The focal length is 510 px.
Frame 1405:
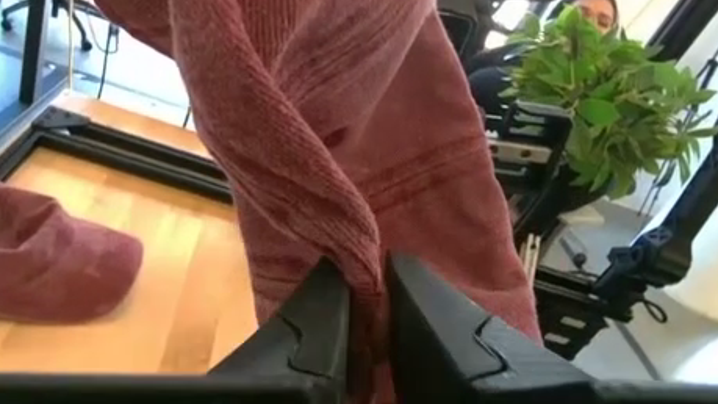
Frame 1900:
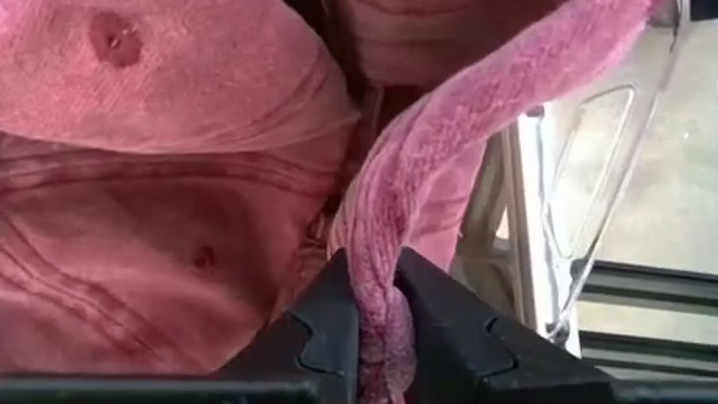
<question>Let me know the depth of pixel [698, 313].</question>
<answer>About 0.365 m.</answer>
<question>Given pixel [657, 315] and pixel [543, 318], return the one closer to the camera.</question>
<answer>Pixel [543, 318].</answer>
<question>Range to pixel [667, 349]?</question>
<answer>About 0.375 m.</answer>
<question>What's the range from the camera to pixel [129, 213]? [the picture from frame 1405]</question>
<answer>About 0.636 m.</answer>
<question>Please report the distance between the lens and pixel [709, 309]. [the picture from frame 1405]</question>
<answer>About 3.268 m.</answer>
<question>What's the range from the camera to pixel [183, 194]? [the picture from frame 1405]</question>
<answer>About 0.719 m.</answer>
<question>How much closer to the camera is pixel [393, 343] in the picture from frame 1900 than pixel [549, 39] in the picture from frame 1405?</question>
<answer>0.503 m.</answer>
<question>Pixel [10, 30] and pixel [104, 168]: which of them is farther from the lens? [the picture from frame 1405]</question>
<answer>Pixel [10, 30].</answer>
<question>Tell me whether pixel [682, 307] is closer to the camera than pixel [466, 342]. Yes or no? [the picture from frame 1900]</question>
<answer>No.</answer>
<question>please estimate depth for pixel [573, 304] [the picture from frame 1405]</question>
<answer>About 0.922 m.</answer>
